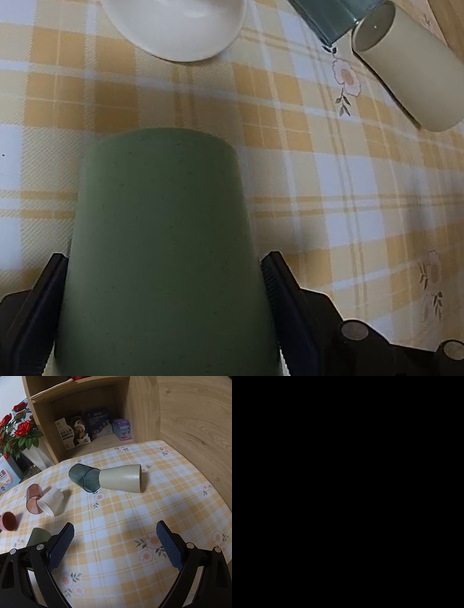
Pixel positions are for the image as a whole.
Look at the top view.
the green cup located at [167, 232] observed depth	0.086 metres
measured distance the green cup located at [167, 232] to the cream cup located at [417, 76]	0.251 metres
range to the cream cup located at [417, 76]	0.253 metres
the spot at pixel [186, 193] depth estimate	0.093 metres
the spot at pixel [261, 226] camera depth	0.176 metres
